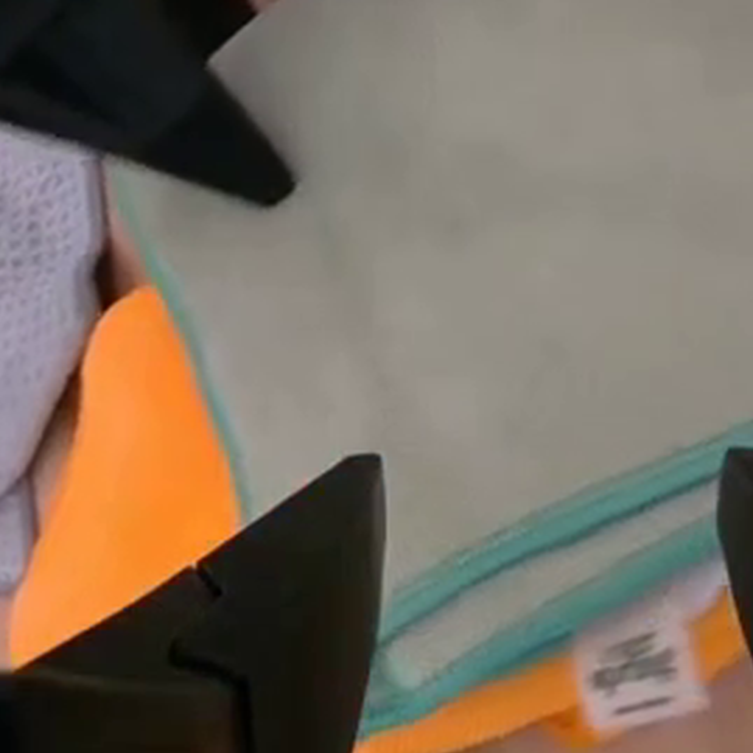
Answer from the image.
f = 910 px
Suppose a half-photo thumbnail must exclude the part of the orange towel located at [144, 510]. Which half, left or right, should it show? Answer in JSON.
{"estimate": "right"}
If you stood opposite the camera facing the lens, which side is the white tag located at [642, 687] on, left or right? Answer in JSON.
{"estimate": "left"}
